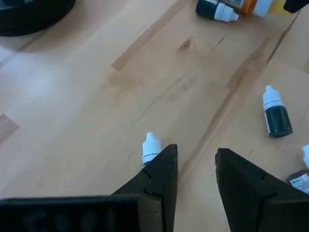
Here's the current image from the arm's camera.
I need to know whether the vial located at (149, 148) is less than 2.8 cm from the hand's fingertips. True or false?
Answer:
false
